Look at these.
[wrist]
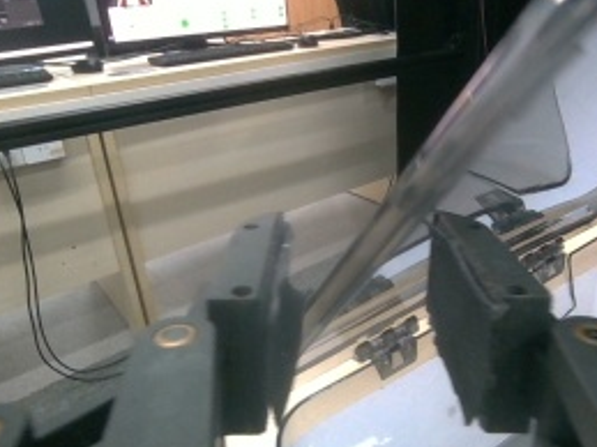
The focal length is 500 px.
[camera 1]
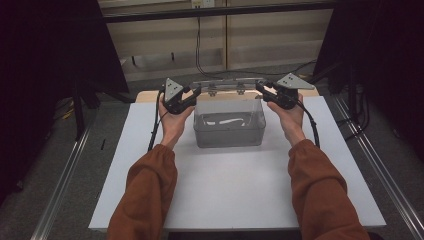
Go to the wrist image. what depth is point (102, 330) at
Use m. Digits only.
1.53
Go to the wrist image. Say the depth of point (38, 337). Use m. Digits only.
1.46
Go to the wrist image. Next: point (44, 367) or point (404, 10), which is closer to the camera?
point (404, 10)
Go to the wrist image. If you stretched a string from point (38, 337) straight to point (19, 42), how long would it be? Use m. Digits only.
0.82
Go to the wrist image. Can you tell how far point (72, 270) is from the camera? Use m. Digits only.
1.27
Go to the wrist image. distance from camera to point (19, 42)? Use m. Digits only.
1.35
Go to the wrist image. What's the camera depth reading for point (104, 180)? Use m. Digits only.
1.26
